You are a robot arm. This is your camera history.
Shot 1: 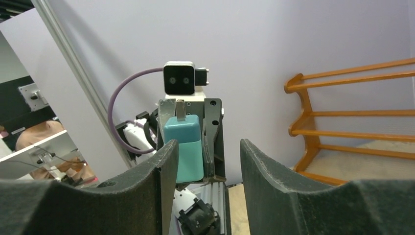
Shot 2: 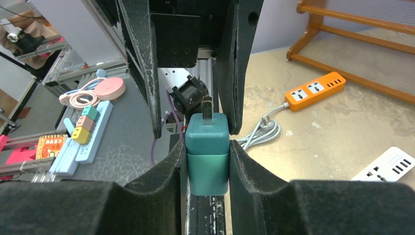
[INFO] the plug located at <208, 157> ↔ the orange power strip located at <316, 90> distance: 52.6 cm
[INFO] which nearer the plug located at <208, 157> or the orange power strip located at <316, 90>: the plug
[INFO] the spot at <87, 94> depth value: 79.2 cm
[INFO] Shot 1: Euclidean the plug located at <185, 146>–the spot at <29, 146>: 129.0 cm
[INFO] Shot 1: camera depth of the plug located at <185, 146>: 15.2 cm
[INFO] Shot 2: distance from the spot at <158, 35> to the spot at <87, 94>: 75.2 cm
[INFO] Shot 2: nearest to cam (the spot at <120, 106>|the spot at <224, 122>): the spot at <224, 122>
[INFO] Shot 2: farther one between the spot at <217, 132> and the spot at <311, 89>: the spot at <311, 89>
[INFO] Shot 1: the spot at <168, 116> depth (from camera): 23.9 cm
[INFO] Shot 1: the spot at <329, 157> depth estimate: 73.4 cm
